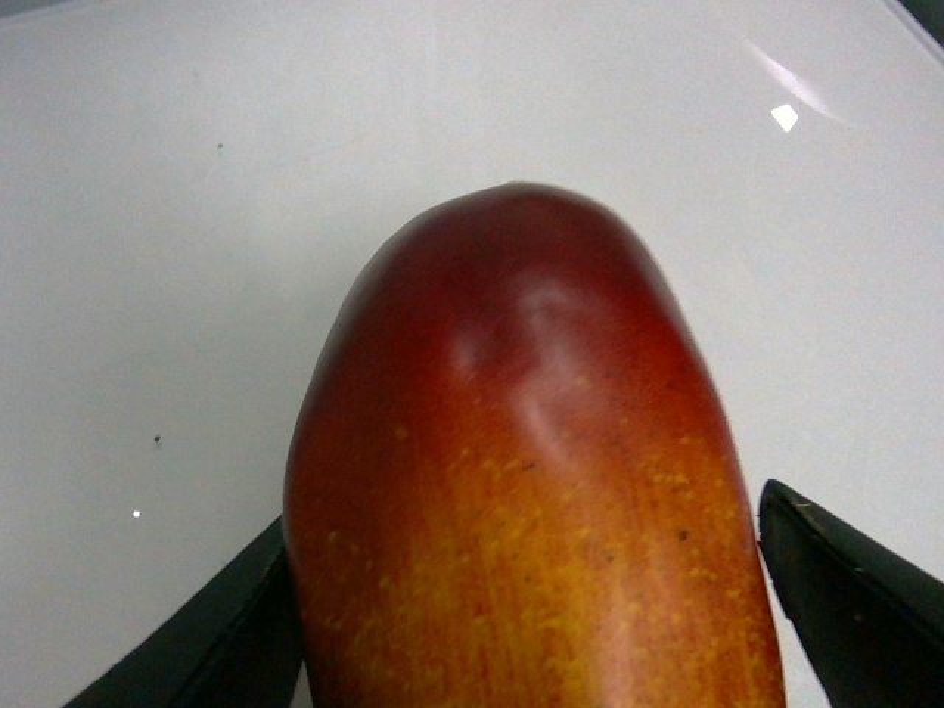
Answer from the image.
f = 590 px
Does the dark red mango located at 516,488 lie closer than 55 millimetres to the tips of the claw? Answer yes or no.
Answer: yes
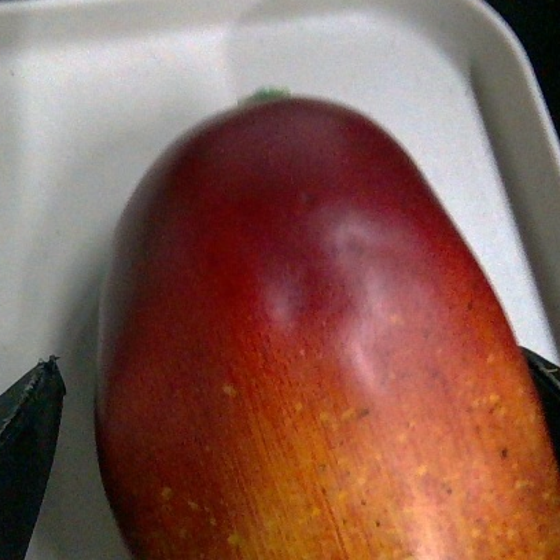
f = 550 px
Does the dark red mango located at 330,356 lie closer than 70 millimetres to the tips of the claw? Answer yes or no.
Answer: yes
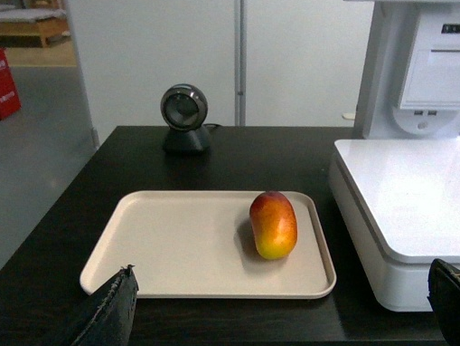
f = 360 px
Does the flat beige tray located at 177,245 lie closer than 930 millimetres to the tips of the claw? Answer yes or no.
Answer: yes
